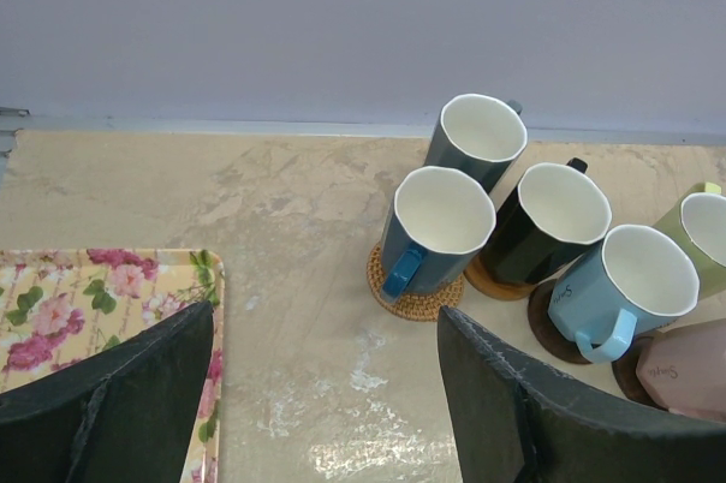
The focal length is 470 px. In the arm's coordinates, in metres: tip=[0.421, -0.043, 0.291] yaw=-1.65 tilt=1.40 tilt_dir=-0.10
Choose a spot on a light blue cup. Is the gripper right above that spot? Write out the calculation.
Light blue cup: at (635, 282)
Going straight down, the gripper lands at: (298, 447)
Gap right in the picture ≈ 0.275 m
Gap up in the picture ≈ 0.117 m
Picture right, in the arm's axes = (cos(yaw), sin(yaw)) = (cos(-1.65), sin(-1.65)) = (-0.079, -0.997)
Picture up, in the arm's axes = (-sin(yaw), cos(yaw)) = (0.997, -0.079)
Move = gap right × picture right + gap up × picture up = 0.275 × (-0.079, -0.997) + 0.117 × (0.997, -0.079) = (0.095, -0.283) m
Goal = tip + move = (0.421, -0.043) + (0.095, -0.283) = (0.516, -0.326) m
Length of the move = √(0.095² + (-0.283)²) = 0.299 m
Lined up (within 0.02 m)? 0.299 ≥ 0.02, so no
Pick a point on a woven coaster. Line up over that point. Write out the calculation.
Woven coaster: at (412, 306)
Going straight down, the gripper lands at: (298, 447)
Gap right in the picture ≈ 0.103 m
Gap up in the picture ≈ 0.126 m
Picture right, in the arm's axes = (cos(yaw), sin(yaw)) = (cos(-1.65), sin(-1.65)) = (-0.079, -0.997)
Picture up, in the arm's axes = (-sin(yaw), cos(yaw)) = (0.997, -0.079)
Move = gap right × picture right + gap up × picture up = 0.103 × (-0.079, -0.997) + 0.126 × (0.997, -0.079) = (0.117, -0.113) m
Goal = tip + move = (0.421, -0.043) + (0.117, -0.113) = (0.538, -0.156) m
Length of the move = √(0.117² + (-0.113)²) = 0.163 m
Already lined up (within 0.02 m)? 0.163 ≥ 0.02, so no
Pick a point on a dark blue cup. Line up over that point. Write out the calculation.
Dark blue cup: at (440, 222)
Going straight down, the gripper lands at: (298, 447)
Gap right in the picture ≈ 0.102 m
Gap up in the picture ≈ 0.152 m
Picture right, in the arm's axes = (cos(yaw), sin(yaw)) = (cos(-1.65), sin(-1.65)) = (-0.079, -0.997)
Picture up, in the arm's axes = (-sin(yaw), cos(yaw)) = (0.997, -0.079)
Move = gap right × picture right + gap up × picture up = 0.102 × (-0.079, -0.997) + 0.152 × (0.997, -0.079) = (0.143, -0.114) m
Goal = tip + move = (0.421, -0.043) + (0.143, -0.114) = (0.564, -0.157) m
Length of the move = √(0.143² + (-0.114)²) = 0.183 m
Already lined up (within 0.02 m)? 0.183 ≥ 0.02, so no
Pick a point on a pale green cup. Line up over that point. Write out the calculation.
Pale green cup: at (696, 222)
Going straight down, the gripper lands at: (298, 447)
Gap right in the picture ≈ 0.354 m
Gap up in the picture ≈ 0.180 m
Picture right, in the arm's axes = (cos(yaw), sin(yaw)) = (cos(-1.65), sin(-1.65)) = (-0.079, -0.997)
Picture up, in the arm's axes = (-sin(yaw), cos(yaw)) = (0.997, -0.079)
Move = gap right × picture right + gap up × picture up = 0.354 × (-0.079, -0.997) + 0.180 × (0.997, -0.079) = (0.151, -0.367) m
Goal = tip + move = (0.421, -0.043) + (0.151, -0.367) = (0.572, -0.410) m
Length of the move = √(0.151² + (-0.367)²) = 0.397 m
Already lined up (within 0.02 m)? 0.397 ≥ 0.02, so no
